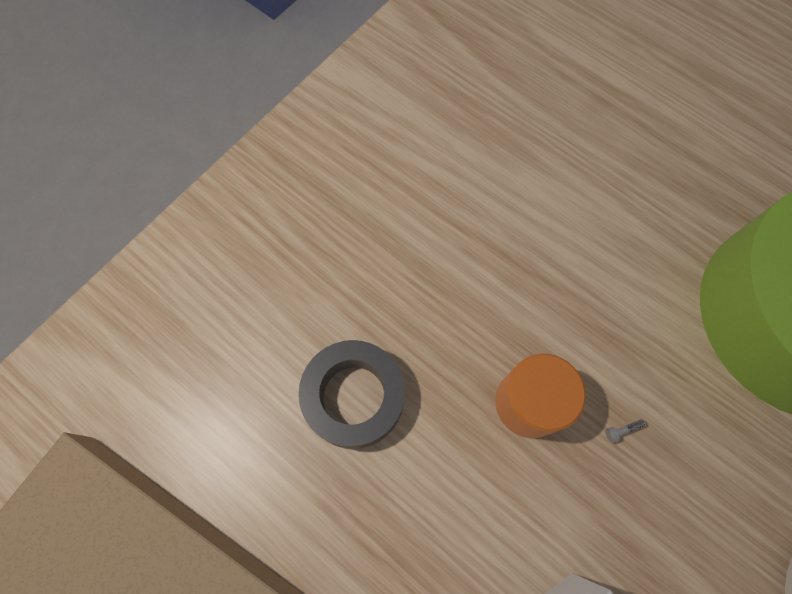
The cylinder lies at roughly 0.265 metres from the camera.
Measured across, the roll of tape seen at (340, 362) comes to 0.052 metres.
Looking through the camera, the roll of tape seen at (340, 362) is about 0.288 metres away.
